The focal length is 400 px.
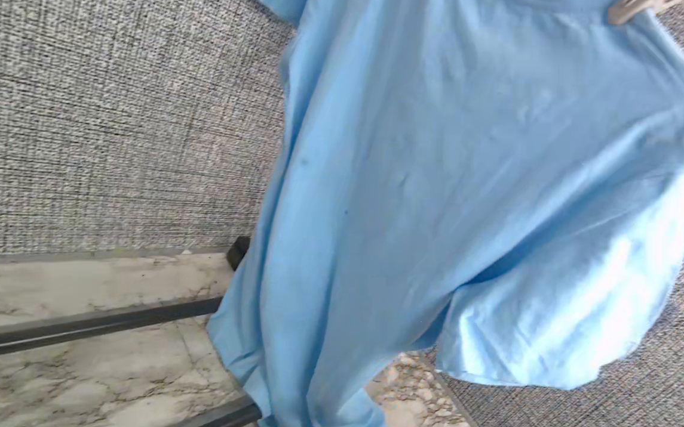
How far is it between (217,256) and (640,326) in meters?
0.59

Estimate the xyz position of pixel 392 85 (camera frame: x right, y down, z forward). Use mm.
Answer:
(50, -110, 383)

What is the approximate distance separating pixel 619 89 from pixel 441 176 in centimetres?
13.8

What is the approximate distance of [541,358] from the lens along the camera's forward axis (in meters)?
0.25

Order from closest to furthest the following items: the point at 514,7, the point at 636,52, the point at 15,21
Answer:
1. the point at 636,52
2. the point at 514,7
3. the point at 15,21

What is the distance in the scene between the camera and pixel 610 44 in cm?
24.3

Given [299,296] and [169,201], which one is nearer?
[299,296]

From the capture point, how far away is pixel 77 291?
20.64 inches

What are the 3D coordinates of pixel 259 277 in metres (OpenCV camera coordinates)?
(-0.098, 0.078, 0.522)

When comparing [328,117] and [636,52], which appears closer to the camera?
[636,52]

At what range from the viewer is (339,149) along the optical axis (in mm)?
450

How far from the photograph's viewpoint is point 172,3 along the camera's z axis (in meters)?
0.49

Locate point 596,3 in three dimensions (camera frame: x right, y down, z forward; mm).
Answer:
(166, -128, 250)

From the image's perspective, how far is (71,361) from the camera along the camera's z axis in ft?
1.50

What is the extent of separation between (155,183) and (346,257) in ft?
1.03

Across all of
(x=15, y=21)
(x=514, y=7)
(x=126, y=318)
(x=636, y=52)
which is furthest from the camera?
(x=126, y=318)

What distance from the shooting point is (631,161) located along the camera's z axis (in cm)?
22.5

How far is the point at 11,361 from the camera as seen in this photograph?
0.43m

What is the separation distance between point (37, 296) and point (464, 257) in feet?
1.55

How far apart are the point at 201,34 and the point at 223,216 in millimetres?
269

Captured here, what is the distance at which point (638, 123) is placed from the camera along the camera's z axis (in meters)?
0.22

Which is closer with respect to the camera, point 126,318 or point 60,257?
point 126,318

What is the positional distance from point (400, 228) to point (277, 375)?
0.788ft
